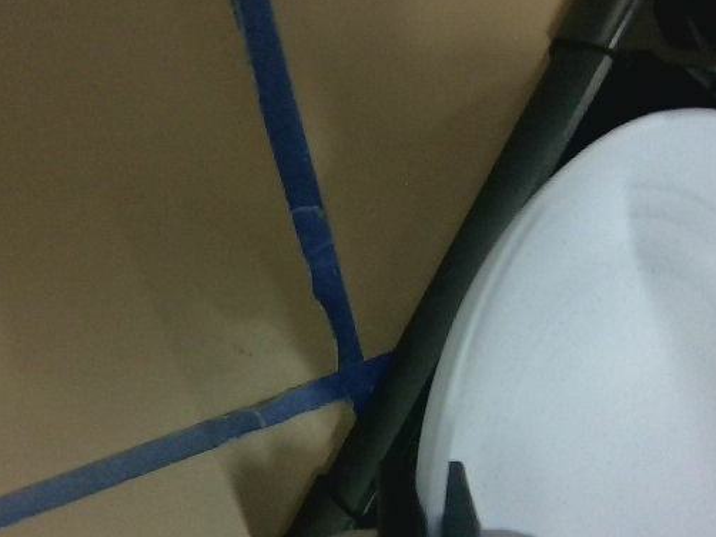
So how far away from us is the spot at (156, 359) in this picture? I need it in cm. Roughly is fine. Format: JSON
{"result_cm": 20}

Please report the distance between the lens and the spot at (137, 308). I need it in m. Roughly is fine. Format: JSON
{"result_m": 0.20}

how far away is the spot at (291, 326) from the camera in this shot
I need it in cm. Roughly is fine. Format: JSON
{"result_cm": 22}

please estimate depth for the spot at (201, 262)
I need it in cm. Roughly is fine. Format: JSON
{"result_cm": 20}

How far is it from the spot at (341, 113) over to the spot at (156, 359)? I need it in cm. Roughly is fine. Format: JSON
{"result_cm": 9}

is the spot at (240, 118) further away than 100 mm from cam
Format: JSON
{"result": true}

